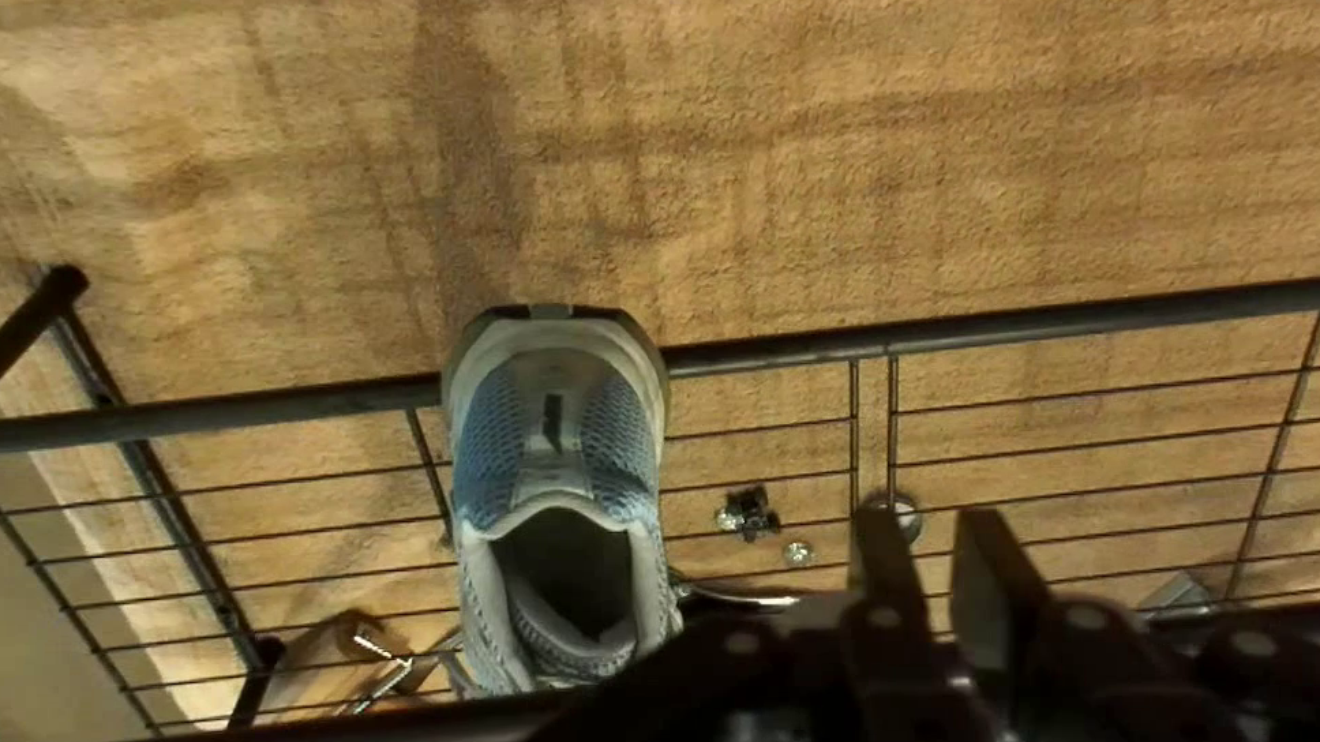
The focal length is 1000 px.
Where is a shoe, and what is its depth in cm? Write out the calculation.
Location: (555, 383)
Edge pixels: (452, 503), (658, 491)
Apparent size = √((658 − 452)² + (503 − 491)²) = 206 px
Real size ≈ 6.9 cm
Depth = focal length × real size ÷ apparent size = 1000 × 6.9 ÷ 206 = 33.5 cm
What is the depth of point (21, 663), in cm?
184.3
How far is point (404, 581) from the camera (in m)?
0.66
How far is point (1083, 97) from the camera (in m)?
0.49
